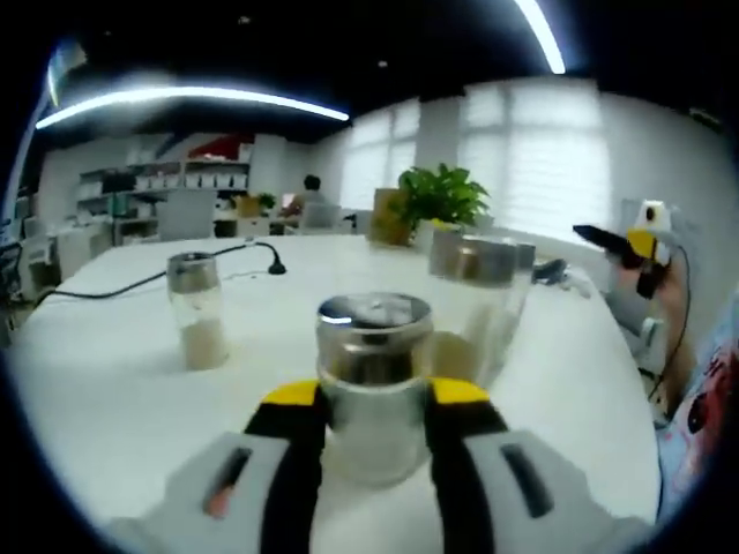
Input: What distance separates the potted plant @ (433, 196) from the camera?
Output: 85.5 centimeters.
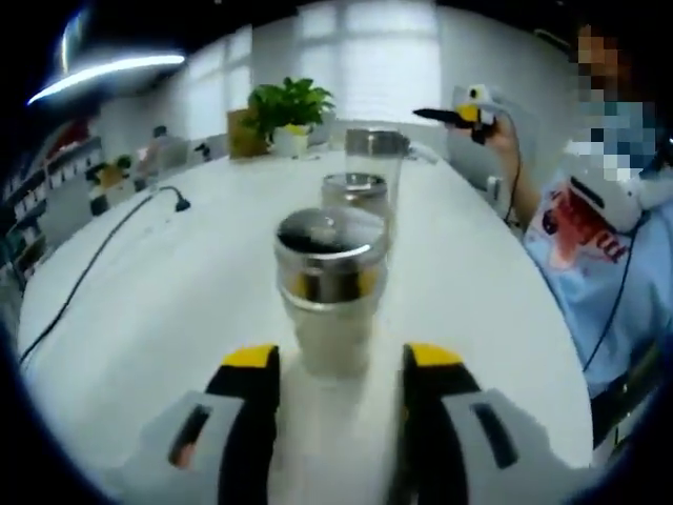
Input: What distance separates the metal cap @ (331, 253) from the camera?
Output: 7.1 centimeters.
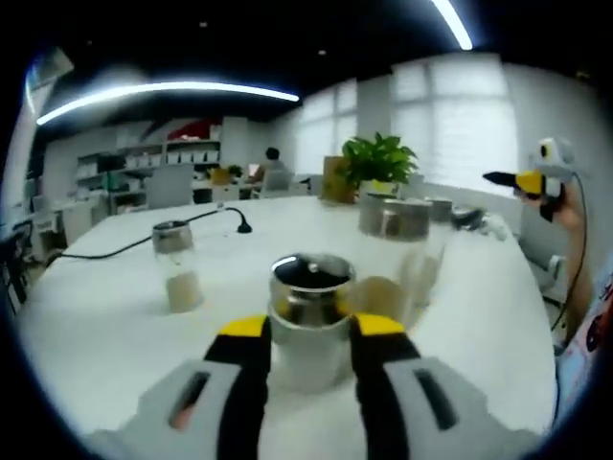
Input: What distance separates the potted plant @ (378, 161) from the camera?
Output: 84.9 centimeters.
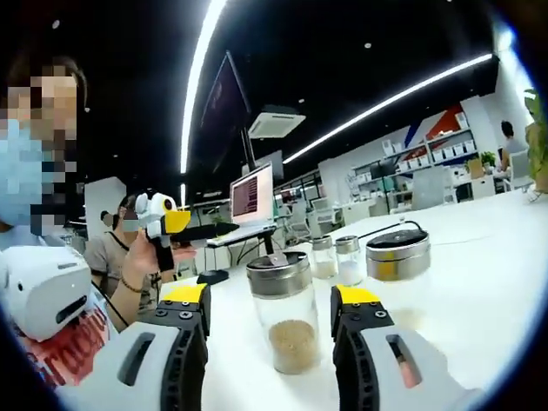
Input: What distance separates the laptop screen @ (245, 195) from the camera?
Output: 85.4 centimeters.
